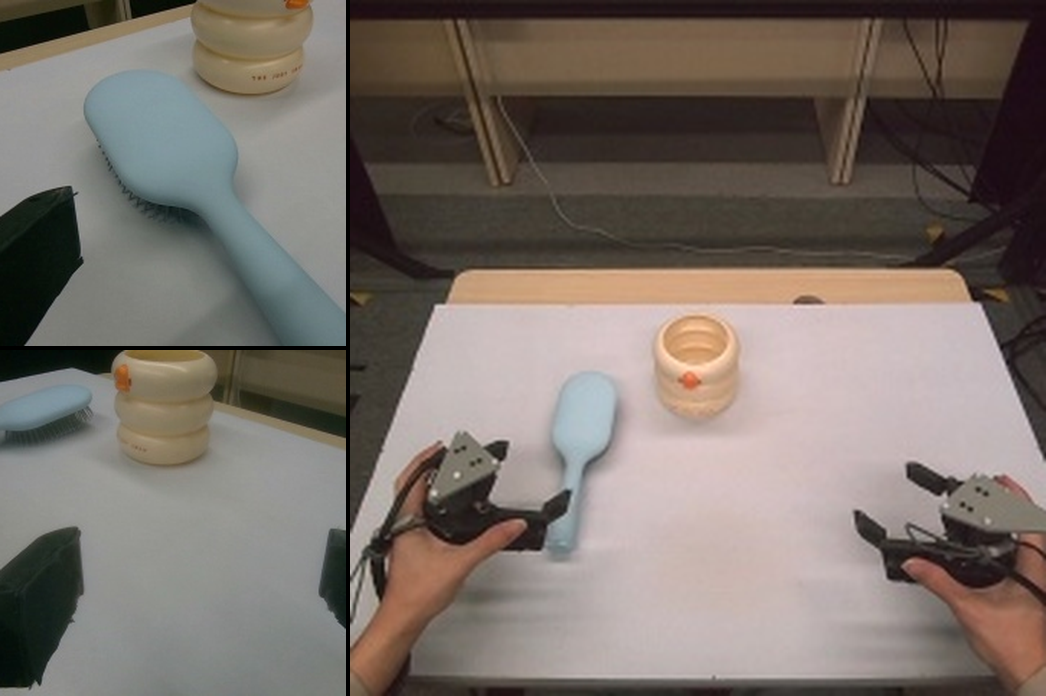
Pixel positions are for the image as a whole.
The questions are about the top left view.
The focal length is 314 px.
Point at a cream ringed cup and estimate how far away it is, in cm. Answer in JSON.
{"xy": [253, 43], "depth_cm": 23.7}
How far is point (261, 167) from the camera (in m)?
0.217
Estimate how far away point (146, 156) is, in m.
0.167
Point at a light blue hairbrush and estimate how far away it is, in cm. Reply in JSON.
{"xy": [166, 136], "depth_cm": 17.7}
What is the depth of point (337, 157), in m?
0.225
